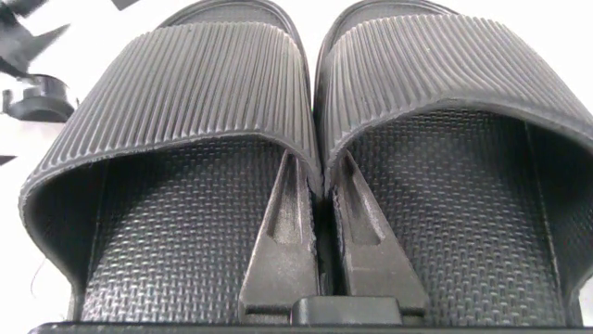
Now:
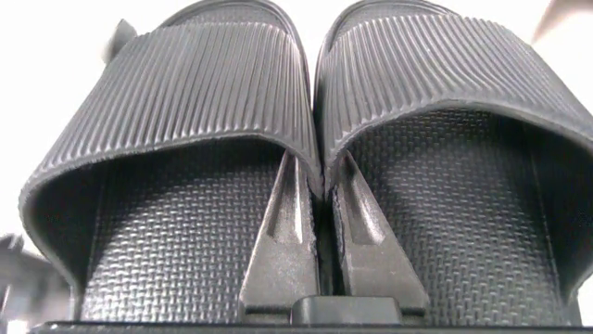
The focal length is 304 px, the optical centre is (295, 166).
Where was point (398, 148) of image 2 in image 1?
moved
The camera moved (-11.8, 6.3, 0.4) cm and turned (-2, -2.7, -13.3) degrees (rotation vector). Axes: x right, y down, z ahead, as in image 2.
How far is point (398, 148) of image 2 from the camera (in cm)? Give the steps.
Same point in image 1: it moved, so can't triangulate
Depth by eye ~ 11.2 cm
